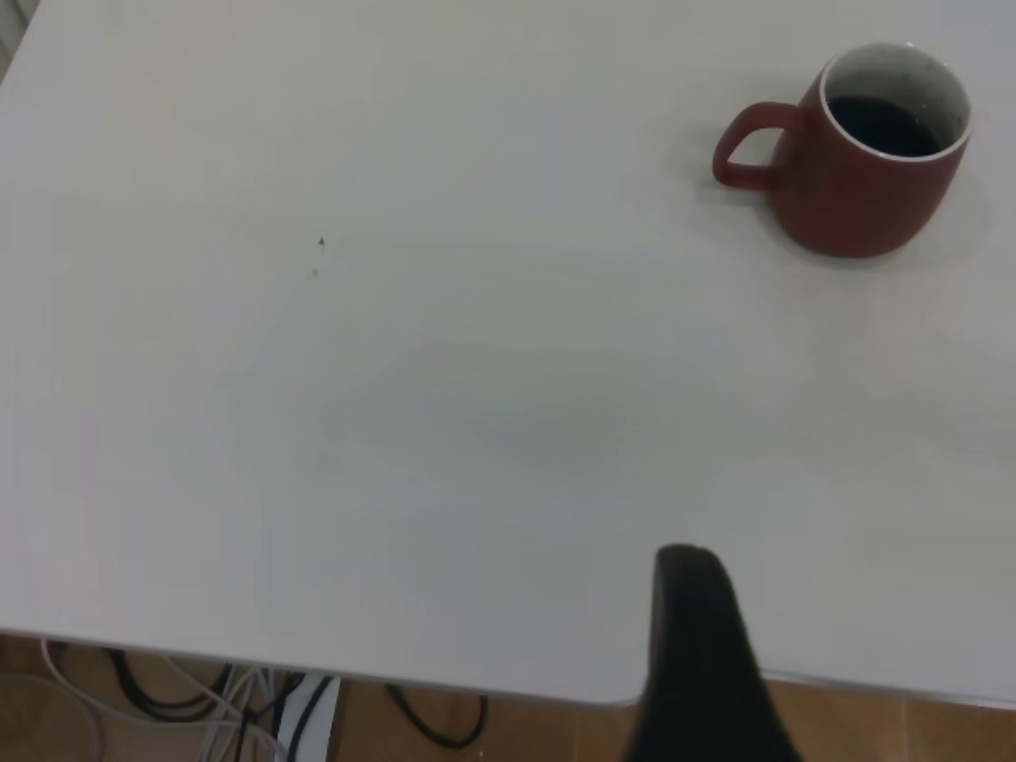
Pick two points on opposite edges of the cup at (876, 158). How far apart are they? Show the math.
Real size ≈ 9.0 cm
Edges: (802, 100), (937, 206)
Size in pixels = √((937 - 802)² + (206 - 100)²) = 172 px
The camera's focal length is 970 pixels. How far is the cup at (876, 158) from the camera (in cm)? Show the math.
Distance from the camera = focal length × real size / size in pixels = 970 × 9.0 / 172 = 50.8 cm
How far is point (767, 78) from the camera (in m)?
0.611
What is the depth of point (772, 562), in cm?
47.9
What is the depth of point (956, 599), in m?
0.473
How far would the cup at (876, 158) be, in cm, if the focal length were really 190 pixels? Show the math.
Distance from the camera = focal length × real size / size in pixels = 190 × 9.0 / 172 = 9.9 cm
